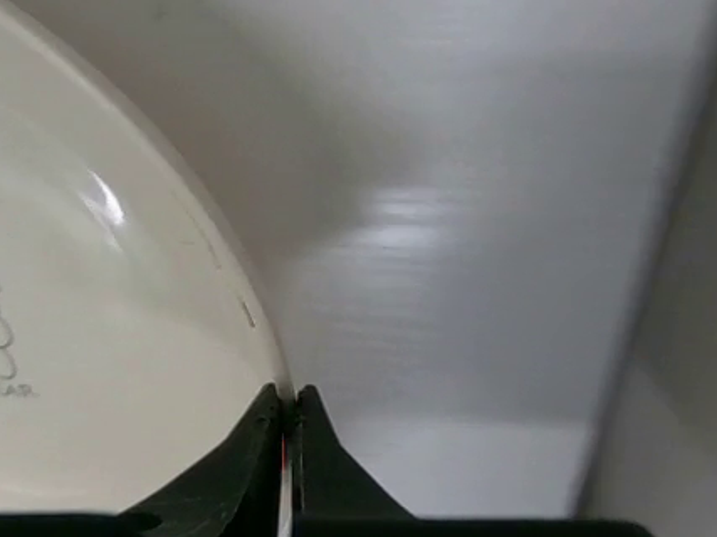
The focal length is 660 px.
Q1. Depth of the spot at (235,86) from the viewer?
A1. 14.8cm

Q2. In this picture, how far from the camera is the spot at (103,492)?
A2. 19.0cm

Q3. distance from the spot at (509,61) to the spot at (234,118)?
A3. 6.2cm

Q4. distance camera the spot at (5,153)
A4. 14.8cm

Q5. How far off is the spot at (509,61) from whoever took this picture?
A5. 14.9cm

